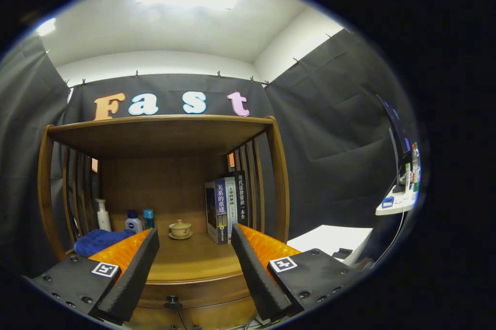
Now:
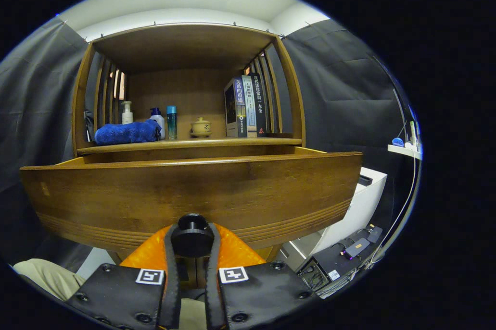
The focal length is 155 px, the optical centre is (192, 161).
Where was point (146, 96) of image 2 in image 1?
[120, 188]
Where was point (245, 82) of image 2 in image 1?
[228, 187]
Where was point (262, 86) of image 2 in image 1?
[246, 183]
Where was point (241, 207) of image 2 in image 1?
out of view
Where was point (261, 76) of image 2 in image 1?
[246, 172]
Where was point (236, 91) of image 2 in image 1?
[217, 198]
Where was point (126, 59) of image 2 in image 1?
[95, 150]
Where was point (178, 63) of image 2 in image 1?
[153, 153]
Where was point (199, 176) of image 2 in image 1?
moved
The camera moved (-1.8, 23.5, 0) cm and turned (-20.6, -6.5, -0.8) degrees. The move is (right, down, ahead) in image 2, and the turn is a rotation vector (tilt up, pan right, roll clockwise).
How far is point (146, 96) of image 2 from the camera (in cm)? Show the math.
Match in image 1: (120, 188)
Lens distortion: too large to triangulate
Depth ≈ 61.0 cm
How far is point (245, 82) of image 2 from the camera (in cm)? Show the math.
Match in image 1: (228, 187)
Lens distortion: too large to triangulate
Depth ≈ 43.7 cm
